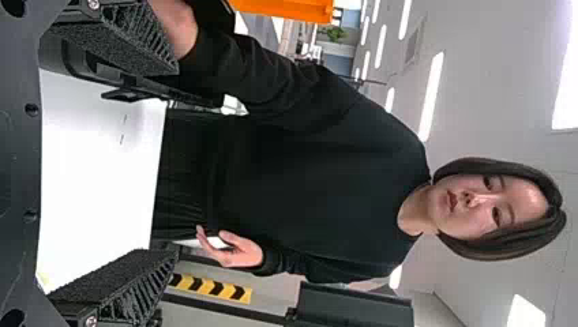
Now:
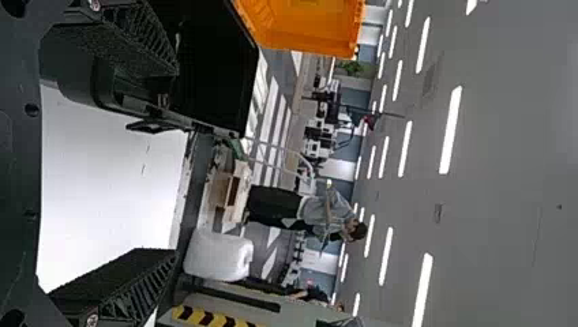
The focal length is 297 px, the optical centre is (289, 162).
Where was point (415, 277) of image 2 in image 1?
hidden
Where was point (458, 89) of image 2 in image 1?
[440, 55]
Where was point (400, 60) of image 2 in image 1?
[383, 25]
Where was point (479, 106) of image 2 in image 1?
[459, 73]
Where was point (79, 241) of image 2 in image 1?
[63, 211]
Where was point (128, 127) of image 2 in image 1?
[103, 96]
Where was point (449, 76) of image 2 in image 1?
[431, 43]
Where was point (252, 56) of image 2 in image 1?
[229, 22]
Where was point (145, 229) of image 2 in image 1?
[128, 199]
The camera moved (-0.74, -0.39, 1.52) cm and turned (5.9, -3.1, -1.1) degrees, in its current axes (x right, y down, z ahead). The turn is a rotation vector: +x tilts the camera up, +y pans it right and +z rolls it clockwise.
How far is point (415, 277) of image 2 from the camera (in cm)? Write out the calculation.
Match in image 1: hidden, so can't triangulate
Estimated depth ≈ 461.9 cm
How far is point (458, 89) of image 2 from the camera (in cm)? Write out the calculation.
Match in image 1: (440, 55)
Lens distortion: small
With the camera's turn undone = (440, 55) rotated by (-5.9, 3.1, 1.1) degrees = (457, 89)
Shift in x = 457 − 458 = -1 px, too small to triangulate
Estimated depth ≈ 424.4 cm
